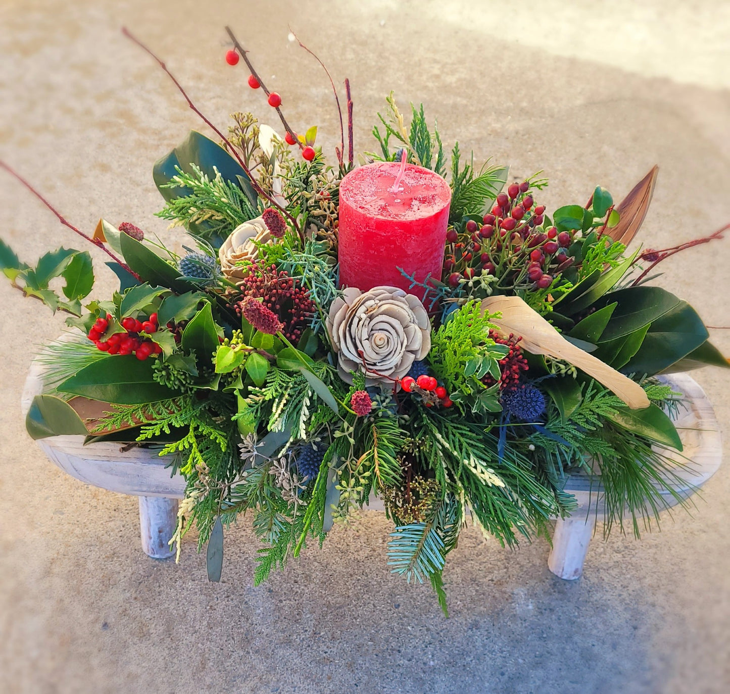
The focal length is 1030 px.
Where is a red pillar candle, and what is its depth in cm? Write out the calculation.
Position in the image: (391, 226)
Endpoints: (371, 288), (410, 164)
Apparent size = sqrt((410 - 371)^2 + (288 - 164)^2) = 130 px
Physical size: about 8.8 cm
Depth = focal length * physical size / apparent size = 1030 * 8.8 / 130 = 69.7 cm
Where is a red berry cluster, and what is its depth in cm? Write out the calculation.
Position in the image: (508, 244)
Endpoints: (447, 252), (571, 236)
Apparent size = sqrt((571 - 447)^2 + (252 - 236)^2) = 125 px
Physical size: about 8.7 cm
Depth = focal length * physical size / apparent size = 1030 * 8.7 / 125 = 71.7 cm
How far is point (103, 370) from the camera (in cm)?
67.0
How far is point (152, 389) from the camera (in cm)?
69.1
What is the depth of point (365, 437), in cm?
70.9
